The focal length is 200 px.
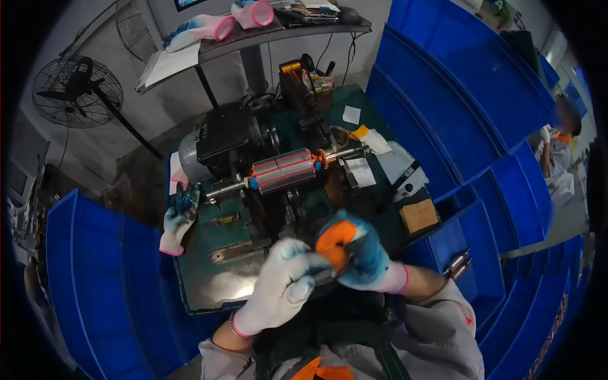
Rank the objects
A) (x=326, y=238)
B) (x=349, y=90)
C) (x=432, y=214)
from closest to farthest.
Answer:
1. (x=326, y=238)
2. (x=432, y=214)
3. (x=349, y=90)

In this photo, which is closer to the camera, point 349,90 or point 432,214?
point 432,214

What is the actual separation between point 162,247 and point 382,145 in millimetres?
617

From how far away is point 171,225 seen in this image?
1.221 feet

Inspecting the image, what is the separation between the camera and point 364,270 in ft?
0.605

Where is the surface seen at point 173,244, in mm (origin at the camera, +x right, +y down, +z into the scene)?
(-317, 137, 372)

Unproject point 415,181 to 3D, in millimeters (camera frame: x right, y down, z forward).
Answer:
(285, -13, 458)

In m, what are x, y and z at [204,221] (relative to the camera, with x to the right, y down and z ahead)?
(-0.236, 0.079, 0.401)

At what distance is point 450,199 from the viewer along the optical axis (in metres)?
0.880

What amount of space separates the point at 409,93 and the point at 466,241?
2.177 ft

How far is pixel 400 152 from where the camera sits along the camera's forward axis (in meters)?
0.485

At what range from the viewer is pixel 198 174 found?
0.377 meters

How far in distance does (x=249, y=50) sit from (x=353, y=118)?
1.229ft

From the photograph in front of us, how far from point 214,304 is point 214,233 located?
0.581 feet

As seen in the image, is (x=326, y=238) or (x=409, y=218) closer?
(x=326, y=238)

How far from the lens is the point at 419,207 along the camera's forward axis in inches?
17.08

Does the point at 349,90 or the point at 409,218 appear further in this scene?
the point at 349,90

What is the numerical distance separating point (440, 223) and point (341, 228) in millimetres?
406

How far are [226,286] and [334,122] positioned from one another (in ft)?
1.693

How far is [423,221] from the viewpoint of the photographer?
0.418 m

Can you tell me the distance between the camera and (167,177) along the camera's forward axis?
47.1cm

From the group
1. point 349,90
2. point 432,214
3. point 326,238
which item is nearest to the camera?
point 326,238

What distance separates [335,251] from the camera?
0.186 m
